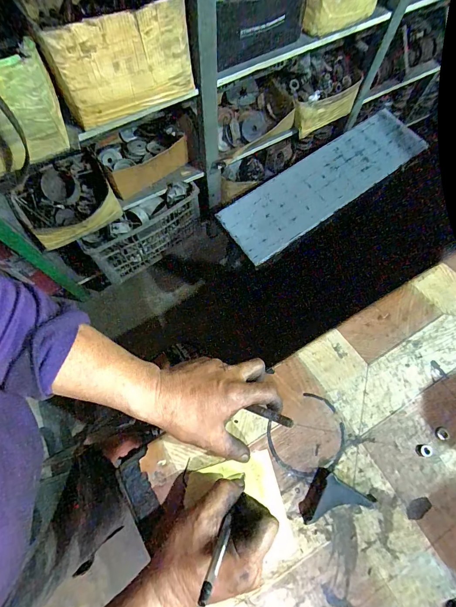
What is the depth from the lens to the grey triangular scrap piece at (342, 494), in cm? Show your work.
Edges: (316, 470), (373, 506)
Real size parallel to the image plane ~ 7.4 cm
Size in pixels = sqrt((373 - 316)**2 + (506 - 470)**2) = 67 px
Focal length ~ 310 px
Distance = focal length * real size / size in pixels = 310 * 7.4 / 67 = 34.2 cm
